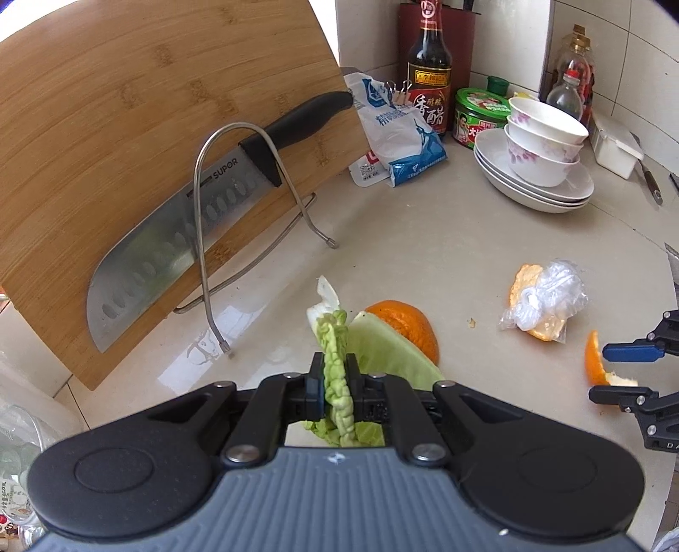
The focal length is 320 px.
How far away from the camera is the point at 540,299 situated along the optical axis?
0.22m

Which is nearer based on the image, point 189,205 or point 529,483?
point 529,483

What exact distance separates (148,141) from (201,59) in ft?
0.26

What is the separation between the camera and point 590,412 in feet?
0.60

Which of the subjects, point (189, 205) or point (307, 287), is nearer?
point (189, 205)

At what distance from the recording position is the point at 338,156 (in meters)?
0.30

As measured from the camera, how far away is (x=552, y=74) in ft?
1.26

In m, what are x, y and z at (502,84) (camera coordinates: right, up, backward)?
(0.286, 0.346, -0.408)

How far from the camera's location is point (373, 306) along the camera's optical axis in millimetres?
246

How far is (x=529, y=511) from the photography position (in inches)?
1.42

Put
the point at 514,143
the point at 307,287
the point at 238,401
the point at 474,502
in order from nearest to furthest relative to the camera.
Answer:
the point at 474,502 < the point at 238,401 < the point at 307,287 < the point at 514,143

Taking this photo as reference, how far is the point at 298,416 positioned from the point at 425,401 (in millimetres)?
43

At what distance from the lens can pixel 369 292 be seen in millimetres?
275

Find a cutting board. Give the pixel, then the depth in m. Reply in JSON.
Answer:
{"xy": [127, 148], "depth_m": 0.158}

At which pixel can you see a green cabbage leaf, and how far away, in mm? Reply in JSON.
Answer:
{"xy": [338, 382], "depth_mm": 108}

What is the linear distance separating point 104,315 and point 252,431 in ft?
0.53

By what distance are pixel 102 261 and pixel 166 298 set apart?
54 millimetres

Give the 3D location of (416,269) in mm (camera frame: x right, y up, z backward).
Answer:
(74, 15, -290)

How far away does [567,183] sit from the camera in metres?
0.34

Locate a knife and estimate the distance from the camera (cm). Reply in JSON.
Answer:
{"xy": [207, 211], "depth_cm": 20.5}
